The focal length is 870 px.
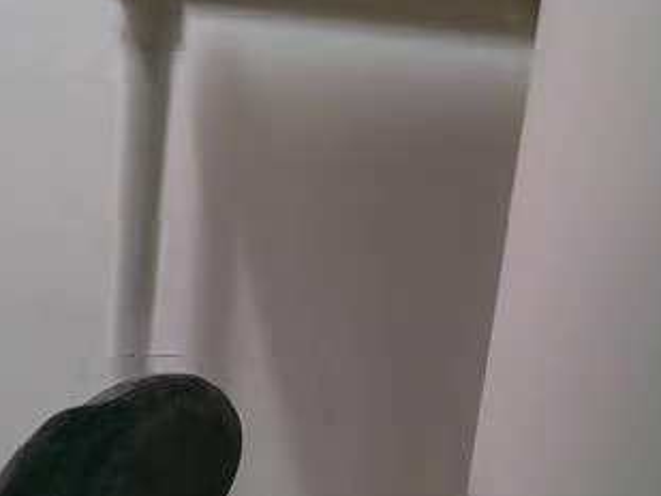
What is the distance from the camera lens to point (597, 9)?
2.66 inches

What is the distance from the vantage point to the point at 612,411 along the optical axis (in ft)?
0.221

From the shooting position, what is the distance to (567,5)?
2.78 inches

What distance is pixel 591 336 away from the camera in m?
0.068

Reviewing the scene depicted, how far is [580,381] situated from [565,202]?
0.58 inches

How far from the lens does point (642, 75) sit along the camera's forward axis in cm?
6.4

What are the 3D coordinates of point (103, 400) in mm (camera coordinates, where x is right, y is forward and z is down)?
(-21, 81, 14)

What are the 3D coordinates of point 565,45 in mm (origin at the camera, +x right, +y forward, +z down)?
(19, 71, -16)

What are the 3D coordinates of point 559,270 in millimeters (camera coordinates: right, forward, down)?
(19, 70, 2)

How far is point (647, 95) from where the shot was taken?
6.4 centimetres

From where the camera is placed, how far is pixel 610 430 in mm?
67

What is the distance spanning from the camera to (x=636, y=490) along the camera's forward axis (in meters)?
0.066

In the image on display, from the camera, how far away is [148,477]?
0.248 ft
